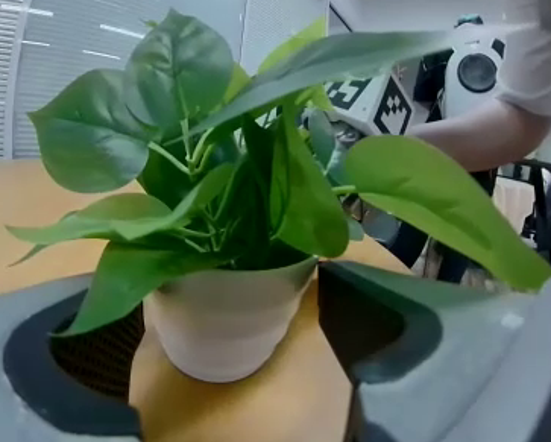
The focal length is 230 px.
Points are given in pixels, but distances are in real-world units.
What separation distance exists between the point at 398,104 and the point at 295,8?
77.62 inches

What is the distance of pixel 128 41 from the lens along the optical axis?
0.631m

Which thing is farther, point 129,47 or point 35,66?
point 129,47

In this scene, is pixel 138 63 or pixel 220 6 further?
pixel 220 6

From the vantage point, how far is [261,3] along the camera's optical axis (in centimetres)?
108.9

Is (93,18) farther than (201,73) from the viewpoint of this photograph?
Yes

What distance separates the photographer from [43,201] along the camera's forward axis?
10.54 inches

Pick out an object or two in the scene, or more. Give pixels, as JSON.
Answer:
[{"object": "flower pot", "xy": [225, 319]}]

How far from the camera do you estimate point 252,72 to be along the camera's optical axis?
1241mm

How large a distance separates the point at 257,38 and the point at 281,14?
1.320 ft

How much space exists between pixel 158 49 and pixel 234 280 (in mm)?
93

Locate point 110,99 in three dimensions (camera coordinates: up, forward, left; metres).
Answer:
(0.043, 0.064, 0.063)

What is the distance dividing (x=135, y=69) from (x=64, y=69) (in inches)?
37.67

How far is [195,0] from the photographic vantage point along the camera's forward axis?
760 mm

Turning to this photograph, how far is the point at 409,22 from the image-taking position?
205.8 cm

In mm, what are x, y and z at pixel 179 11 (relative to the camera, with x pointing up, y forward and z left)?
(987, 730, 439)

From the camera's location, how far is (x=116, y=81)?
6.3 cm

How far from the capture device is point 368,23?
240.0 cm
